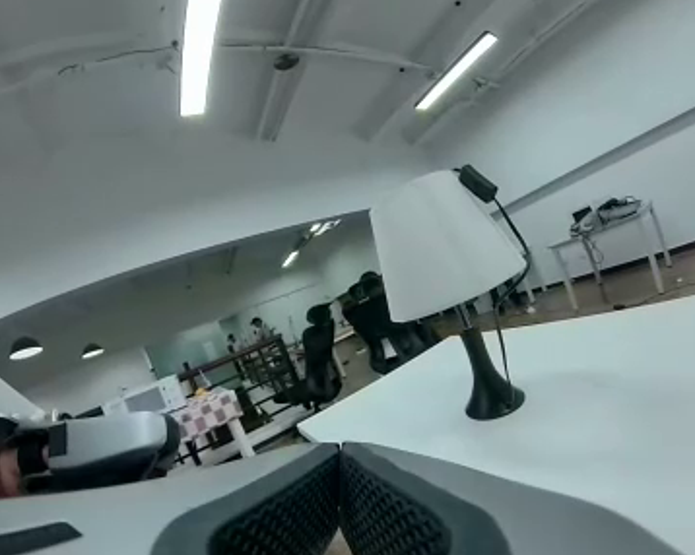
**What distance separates the surface at (404, 47) from the camera (meters)?**
2.93 m

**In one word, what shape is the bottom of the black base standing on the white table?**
Round

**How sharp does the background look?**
Somewhat blurry and grainy

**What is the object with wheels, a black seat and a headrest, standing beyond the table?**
It is a black office chair.

